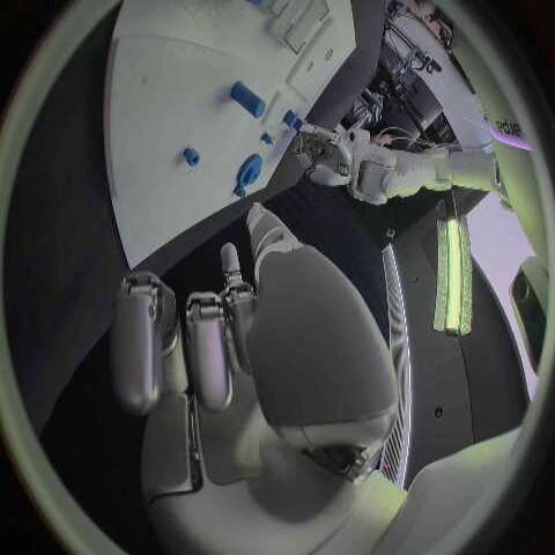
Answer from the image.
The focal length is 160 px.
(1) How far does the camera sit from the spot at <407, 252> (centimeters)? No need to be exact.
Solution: 204 centimeters
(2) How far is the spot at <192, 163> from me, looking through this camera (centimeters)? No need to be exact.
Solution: 13 centimeters
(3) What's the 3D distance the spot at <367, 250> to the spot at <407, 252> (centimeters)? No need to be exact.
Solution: 82 centimeters
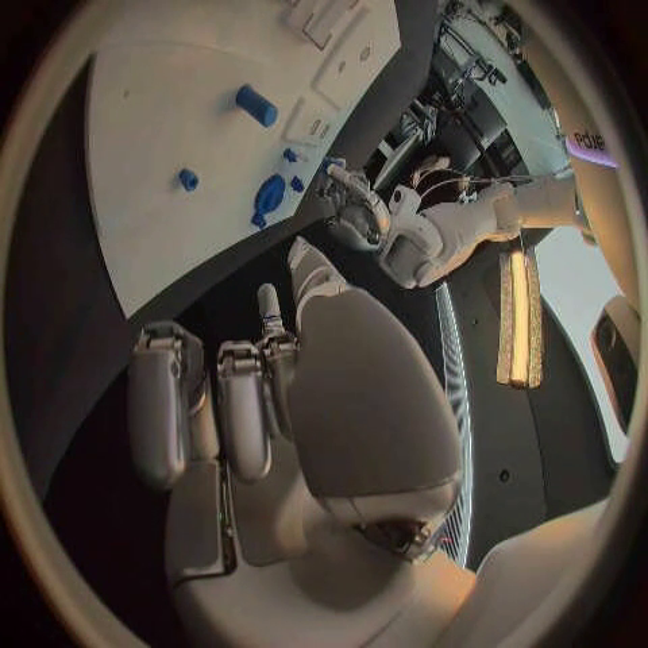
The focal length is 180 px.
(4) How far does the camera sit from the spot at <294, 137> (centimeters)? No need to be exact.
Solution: 20 centimeters
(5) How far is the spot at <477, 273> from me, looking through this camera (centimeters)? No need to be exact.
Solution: 207 centimeters
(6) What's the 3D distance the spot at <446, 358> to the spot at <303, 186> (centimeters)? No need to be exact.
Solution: 229 centimeters
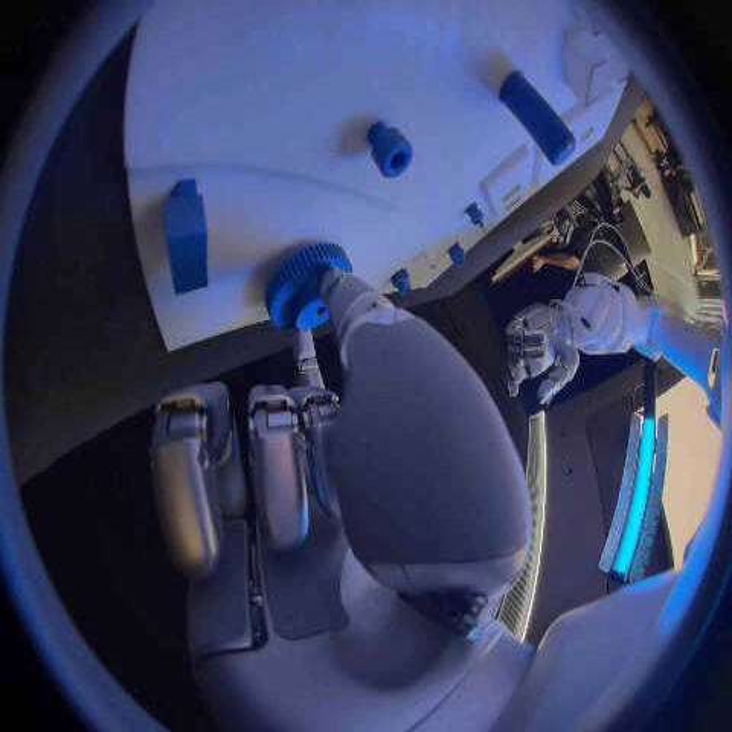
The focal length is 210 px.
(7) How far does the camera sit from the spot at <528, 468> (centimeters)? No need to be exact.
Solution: 175 centimeters
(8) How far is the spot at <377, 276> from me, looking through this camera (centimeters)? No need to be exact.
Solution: 21 centimeters
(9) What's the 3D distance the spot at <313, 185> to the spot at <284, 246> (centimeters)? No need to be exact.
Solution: 3 centimeters
